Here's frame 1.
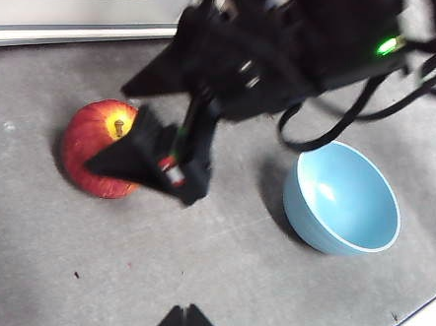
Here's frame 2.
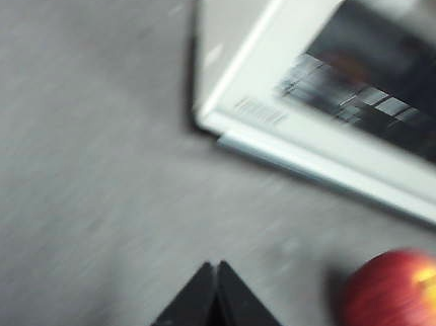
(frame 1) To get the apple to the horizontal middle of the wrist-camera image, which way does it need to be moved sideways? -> right
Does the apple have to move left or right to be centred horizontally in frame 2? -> left
